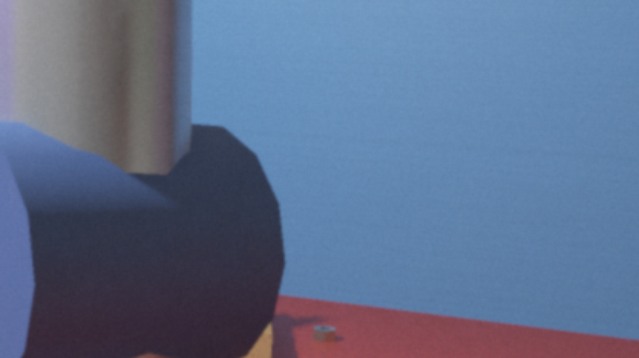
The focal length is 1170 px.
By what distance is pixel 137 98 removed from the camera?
419mm

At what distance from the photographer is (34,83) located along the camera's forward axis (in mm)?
412

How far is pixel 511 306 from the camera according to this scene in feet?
3.818

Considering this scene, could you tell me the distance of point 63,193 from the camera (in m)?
0.393

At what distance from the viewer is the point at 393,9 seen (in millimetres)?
1186
